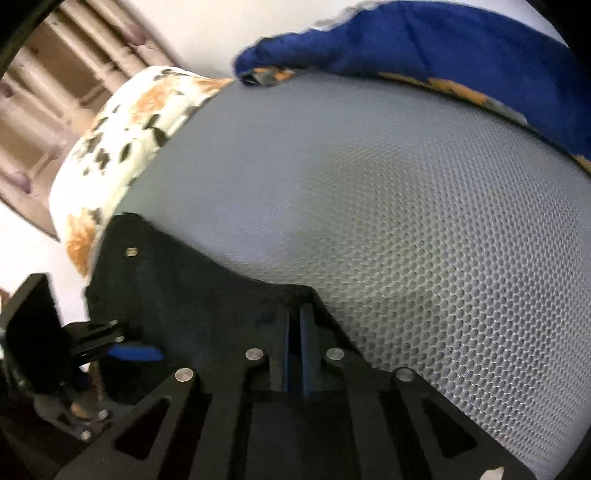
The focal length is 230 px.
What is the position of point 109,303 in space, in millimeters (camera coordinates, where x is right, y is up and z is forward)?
(-207, -60, 188)

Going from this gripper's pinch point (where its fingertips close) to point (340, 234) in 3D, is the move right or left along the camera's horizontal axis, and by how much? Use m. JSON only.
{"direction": "right", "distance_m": 0.030}

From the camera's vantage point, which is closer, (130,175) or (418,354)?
(418,354)

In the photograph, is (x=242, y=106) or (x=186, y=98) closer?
(x=242, y=106)

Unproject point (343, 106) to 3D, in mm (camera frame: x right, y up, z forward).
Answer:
(54, 158, 211)

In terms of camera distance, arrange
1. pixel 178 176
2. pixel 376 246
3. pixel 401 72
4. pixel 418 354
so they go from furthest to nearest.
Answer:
pixel 178 176
pixel 401 72
pixel 376 246
pixel 418 354

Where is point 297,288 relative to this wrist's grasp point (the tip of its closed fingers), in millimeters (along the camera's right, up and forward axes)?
(1, 13, 11)

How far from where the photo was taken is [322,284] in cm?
14.5

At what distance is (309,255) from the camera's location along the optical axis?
156 mm

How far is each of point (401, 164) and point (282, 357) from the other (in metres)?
0.16

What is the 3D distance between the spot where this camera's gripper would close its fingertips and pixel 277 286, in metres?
0.03

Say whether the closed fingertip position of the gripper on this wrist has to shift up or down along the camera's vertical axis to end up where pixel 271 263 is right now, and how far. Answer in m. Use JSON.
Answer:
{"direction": "up", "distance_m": 0.027}

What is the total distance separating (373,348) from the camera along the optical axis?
0.377ft

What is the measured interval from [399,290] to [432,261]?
2.7 centimetres

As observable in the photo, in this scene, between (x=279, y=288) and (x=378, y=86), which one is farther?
(x=378, y=86)

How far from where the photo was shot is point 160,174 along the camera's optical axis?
13.41 inches

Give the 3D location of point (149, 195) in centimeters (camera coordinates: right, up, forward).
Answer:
(-25.0, 9.4, 32.6)

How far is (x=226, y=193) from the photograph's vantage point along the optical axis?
0.739ft

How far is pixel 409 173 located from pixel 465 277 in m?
0.09

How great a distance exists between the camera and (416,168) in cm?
14.8

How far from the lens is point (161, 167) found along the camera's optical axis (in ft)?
1.17

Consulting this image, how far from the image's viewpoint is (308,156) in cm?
19.7

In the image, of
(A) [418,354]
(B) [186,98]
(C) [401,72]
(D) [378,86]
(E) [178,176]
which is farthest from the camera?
(B) [186,98]

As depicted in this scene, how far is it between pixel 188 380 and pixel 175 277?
13.6 centimetres

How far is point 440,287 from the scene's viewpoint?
11.2 cm

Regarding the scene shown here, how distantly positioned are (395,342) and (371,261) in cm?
5.2

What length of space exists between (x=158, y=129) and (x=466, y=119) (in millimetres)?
552
